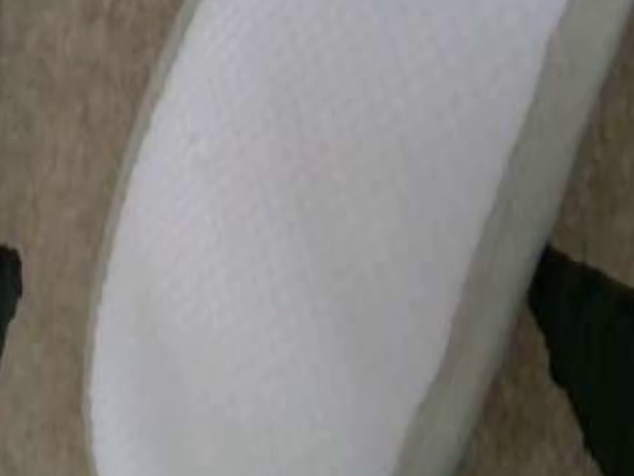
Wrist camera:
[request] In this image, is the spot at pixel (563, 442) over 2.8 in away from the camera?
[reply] Yes
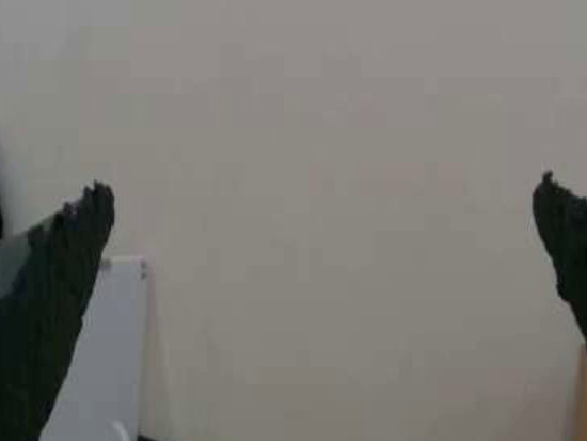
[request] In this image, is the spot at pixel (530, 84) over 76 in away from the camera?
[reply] No
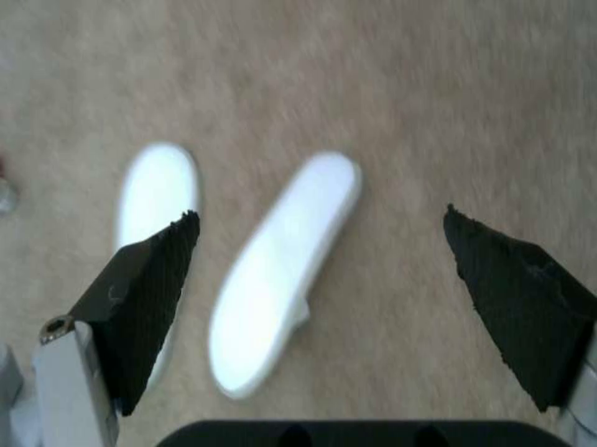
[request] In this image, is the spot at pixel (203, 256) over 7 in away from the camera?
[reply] Yes
